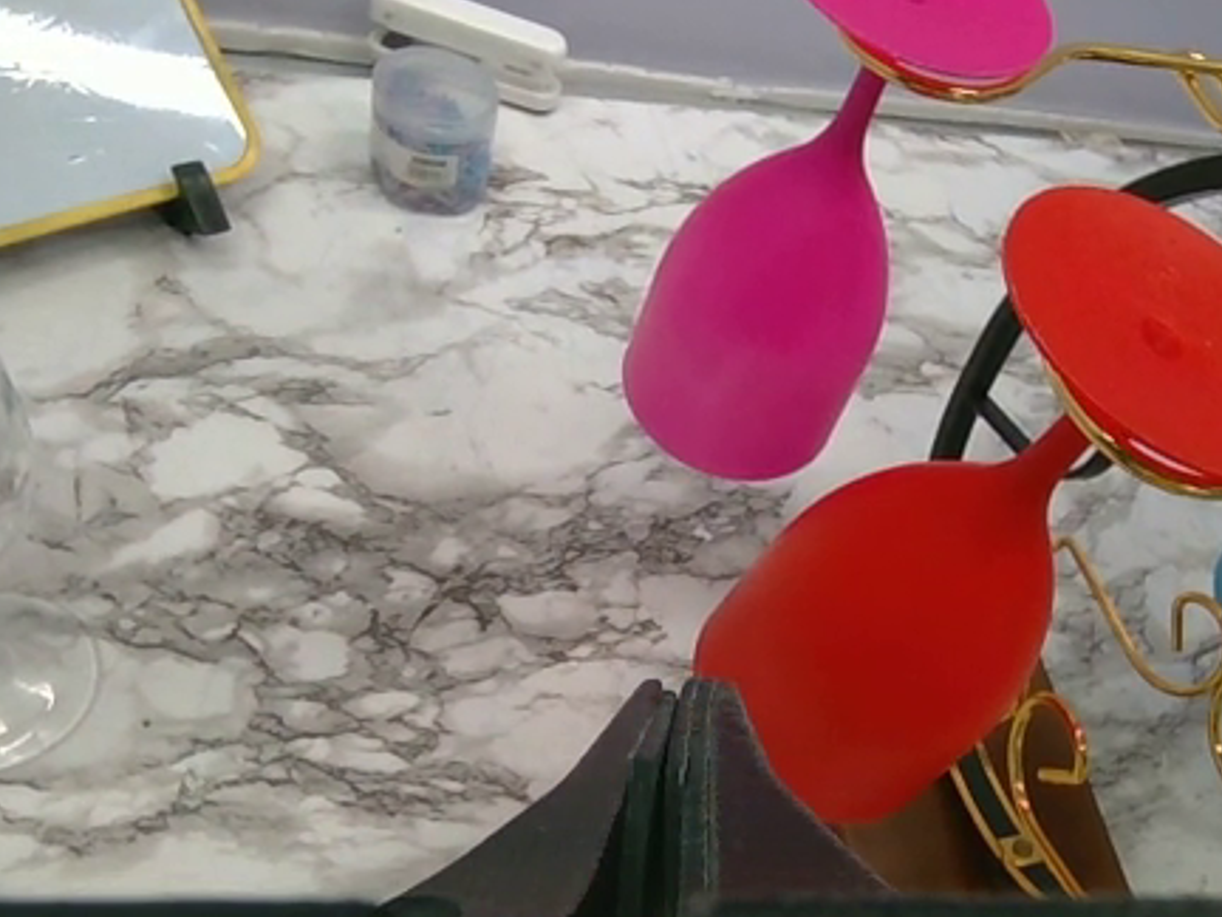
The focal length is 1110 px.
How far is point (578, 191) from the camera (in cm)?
59.6
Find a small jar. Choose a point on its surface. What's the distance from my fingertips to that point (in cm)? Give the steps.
Where the fingertips would meet: pixel (680, 705), depth ≈ 14.9 cm
Small jar: pixel (431, 97), depth ≈ 52.7 cm
Ahead = object depth - fingertip depth = 52.7 - 14.9 = 37.8 cm
Right of the fingertips ≈ -13.8 cm
Down from the fingertips ≈ -24.2 cm
Straight-line distance = √(ahead² + right² + down²) = √(37.8² + (-13.8)² + (-24.2)²) = 47.0 cm
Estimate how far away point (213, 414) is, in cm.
45.3
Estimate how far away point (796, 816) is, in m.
0.096
